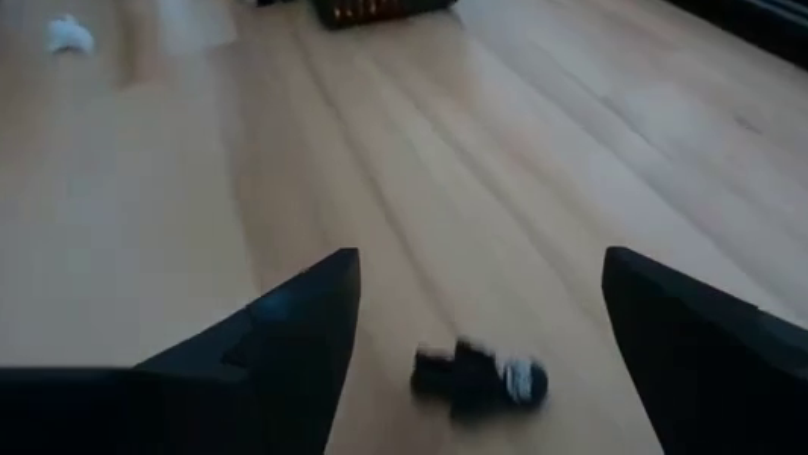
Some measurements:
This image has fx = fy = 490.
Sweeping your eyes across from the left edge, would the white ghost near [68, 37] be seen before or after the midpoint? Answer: before
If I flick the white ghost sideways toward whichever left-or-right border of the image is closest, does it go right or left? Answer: left
